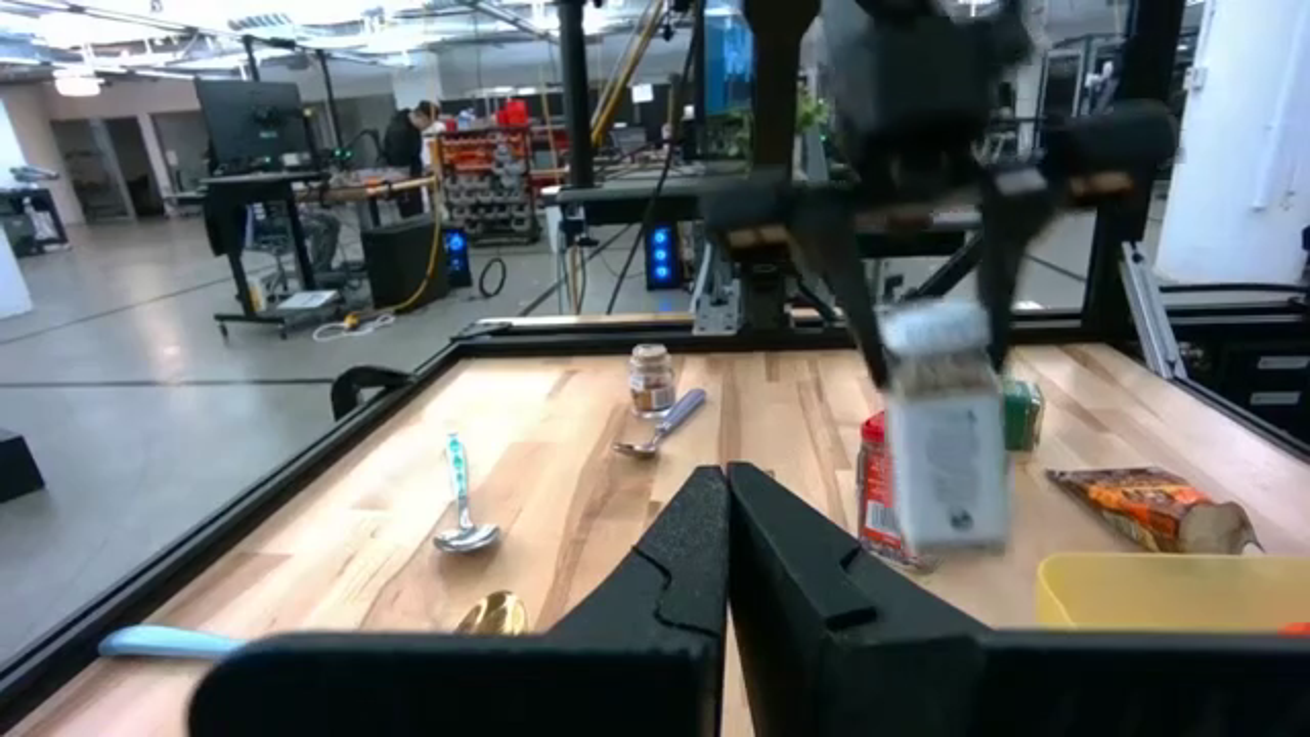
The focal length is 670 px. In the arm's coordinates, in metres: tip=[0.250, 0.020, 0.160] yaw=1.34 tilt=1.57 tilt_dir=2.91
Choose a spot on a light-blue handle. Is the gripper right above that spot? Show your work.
Light-blue handle: at (148, 641)
Spot straight below the gripper: below the image
Error right in the image ~ -0.293 m
Error up in the image ~ 0.178 m
Image right, in the arm's axes = (cos(yaw), sin(yaw)) = (cos(1.34), sin(1.34)) = (0.229, 0.973)
Image up, in the arm's axes = (-sin(yaw), cos(yaw)) = (-0.973, 0.229)
Move = error right * image right + error up * image up = -0.293 * (0.229, 0.973) + 0.178 * (-0.973, 0.229) = (-0.240, -0.244) m
Target = tip + move = (0.250, 0.020) + (-0.240, -0.244) = (0.010, -0.224) m
Distance to move = sqrt((-0.240)**2 + (-0.244)**2) = 0.342 m
Lined up (within 0.02 m)? 0.342 >= 0.02, so no
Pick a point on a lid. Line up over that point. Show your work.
Lid: at (938, 326)
Spot straight below the gripper: below the image
Error right in the image ~ 0.099 m
Error up in the image ~ 0.161 m
Image right, in the arm's axes = (cos(yaw), sin(yaw)) = (cos(1.34), sin(1.34)) = (0.229, 0.973)
Image up, in the arm's axes = (-sin(yaw), cos(yaw)) = (-0.973, 0.229)
Move = error right * image right + error up * image up = 0.099 * (0.229, 0.973) + 0.161 * (-0.973, 0.229) = (-0.134, 0.133) m
Target = tip + move = (0.250, 0.020) + (-0.134, 0.133) = (0.116, 0.153) m
Distance to move = sqrt((-0.134)**2 + 0.133**2) = 0.189 m
Lined up to begin with (within 0.02 m)? 0.189 >= 0.02, so no
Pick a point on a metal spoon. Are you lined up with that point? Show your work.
Metal spoon: at (643, 451)
Spot straight below the gripper: below the image
Error right in the image ~ -0.038 m
Error up in the image ~ 0.369 m
Image right, in the arm's axes = (cos(yaw), sin(yaw)) = (cos(1.34), sin(1.34)) = (0.229, 0.973)
Image up, in the arm's axes = (-sin(yaw), cos(yaw)) = (-0.973, 0.229)
Move = error right * image right + error up * image up = -0.038 * (0.229, 0.973) + 0.369 * (-0.973, 0.229) = (-0.368, 0.048) m
Target = tip + move = (0.250, 0.020) + (-0.368, 0.048) = (-0.118, 0.068) m
Distance to move = sqrt((-0.368)**2 + 0.048**2) = 0.371 m
Lined up (within 0.02 m)? 0.371 >= 0.02, so no
